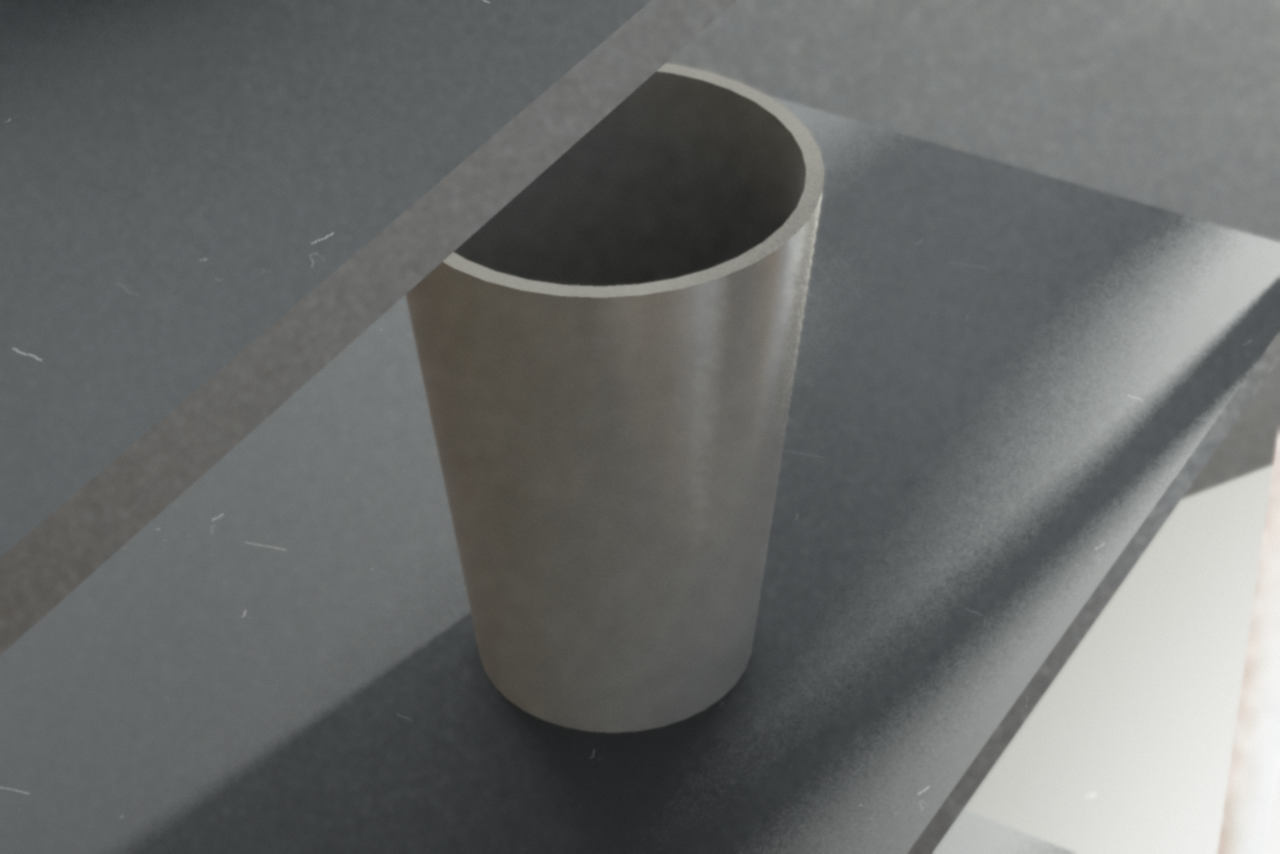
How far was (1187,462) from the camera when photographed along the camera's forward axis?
59.3 cm

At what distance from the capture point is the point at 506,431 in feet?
1.598

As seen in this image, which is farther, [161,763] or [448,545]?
[448,545]

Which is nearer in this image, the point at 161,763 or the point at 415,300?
the point at 415,300

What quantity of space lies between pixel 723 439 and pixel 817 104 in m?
0.646

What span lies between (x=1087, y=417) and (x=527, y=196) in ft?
0.462

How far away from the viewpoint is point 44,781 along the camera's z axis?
52.4 cm

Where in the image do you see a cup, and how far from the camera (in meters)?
(625, 400), 0.477 meters

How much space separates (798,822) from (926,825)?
0.022 m

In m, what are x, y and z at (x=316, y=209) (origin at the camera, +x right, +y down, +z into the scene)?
(-0.032, -0.022, 0.295)

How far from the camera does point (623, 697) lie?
526 mm

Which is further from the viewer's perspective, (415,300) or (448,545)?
(448,545)

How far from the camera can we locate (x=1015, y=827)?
109.7cm

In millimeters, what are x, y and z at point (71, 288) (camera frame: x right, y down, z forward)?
(-54, -13, 285)

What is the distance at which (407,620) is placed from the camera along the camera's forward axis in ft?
1.827

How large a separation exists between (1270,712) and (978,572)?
0.184 meters

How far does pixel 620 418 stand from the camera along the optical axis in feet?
1.572

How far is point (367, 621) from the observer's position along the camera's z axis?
557 millimetres
